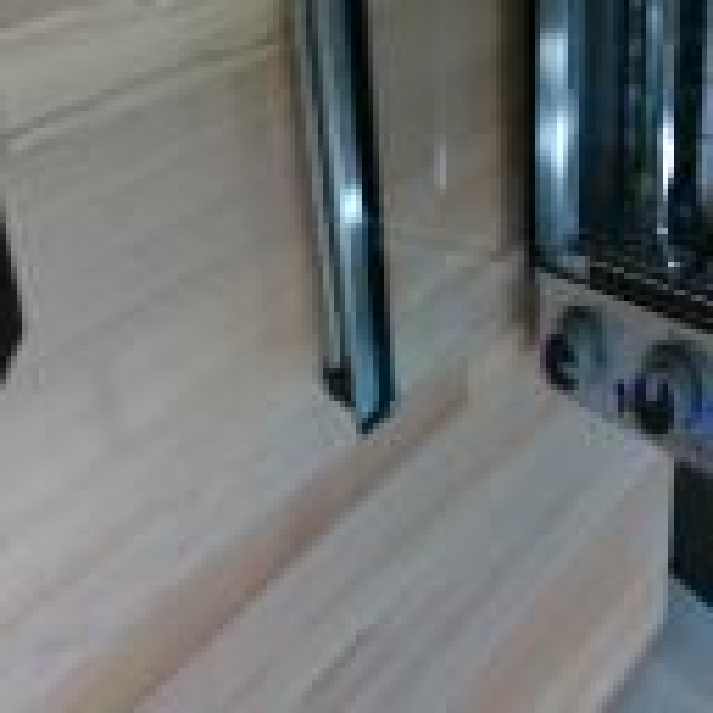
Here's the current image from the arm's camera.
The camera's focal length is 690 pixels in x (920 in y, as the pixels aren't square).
**Now determine: the spot at x=375, y=476 or the spot at x=125, y=236, which is farther from the camera? Answer in a sentence.**
I'd go with the spot at x=375, y=476.

